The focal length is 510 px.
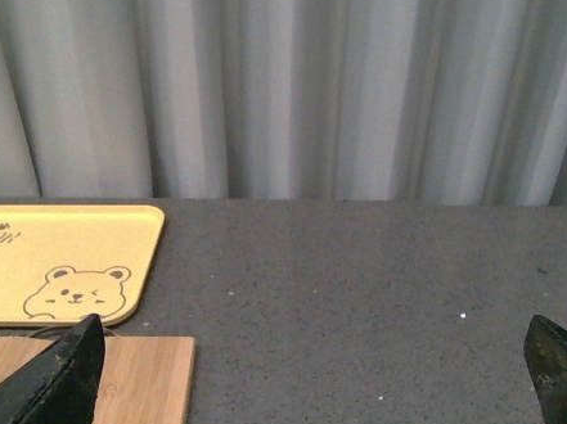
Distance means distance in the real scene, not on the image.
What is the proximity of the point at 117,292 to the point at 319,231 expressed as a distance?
0.871 feet

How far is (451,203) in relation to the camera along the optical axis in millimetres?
753

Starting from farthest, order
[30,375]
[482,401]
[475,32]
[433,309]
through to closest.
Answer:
1. [475,32]
2. [433,309]
3. [482,401]
4. [30,375]

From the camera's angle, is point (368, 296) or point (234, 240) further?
point (234, 240)

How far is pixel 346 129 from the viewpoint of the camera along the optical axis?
0.72 meters

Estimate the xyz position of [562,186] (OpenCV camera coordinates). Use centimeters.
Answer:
(40.4, -3.6, 75.5)

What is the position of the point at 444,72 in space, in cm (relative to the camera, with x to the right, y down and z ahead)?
(21.1, -18.4, 68.2)

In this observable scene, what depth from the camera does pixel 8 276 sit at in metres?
0.57

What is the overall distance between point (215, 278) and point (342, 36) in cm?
34.9

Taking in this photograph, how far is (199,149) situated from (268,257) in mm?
192

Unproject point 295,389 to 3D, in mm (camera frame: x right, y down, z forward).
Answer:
(10, 153, 440)

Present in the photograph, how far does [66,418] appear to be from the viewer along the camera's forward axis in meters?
0.08

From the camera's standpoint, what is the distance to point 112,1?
605 mm

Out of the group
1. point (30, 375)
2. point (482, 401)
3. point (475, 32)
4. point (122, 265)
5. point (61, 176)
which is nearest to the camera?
point (30, 375)

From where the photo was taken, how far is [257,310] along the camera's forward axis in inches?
20.86

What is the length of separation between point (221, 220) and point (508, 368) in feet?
1.27

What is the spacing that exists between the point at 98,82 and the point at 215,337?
1.196 feet

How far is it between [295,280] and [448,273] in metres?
0.18

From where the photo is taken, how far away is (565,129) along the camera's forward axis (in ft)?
2.24

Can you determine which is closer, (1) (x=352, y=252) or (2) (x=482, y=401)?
(2) (x=482, y=401)

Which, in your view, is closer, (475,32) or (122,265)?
(122,265)

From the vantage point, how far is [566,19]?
632mm

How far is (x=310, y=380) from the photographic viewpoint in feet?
1.48
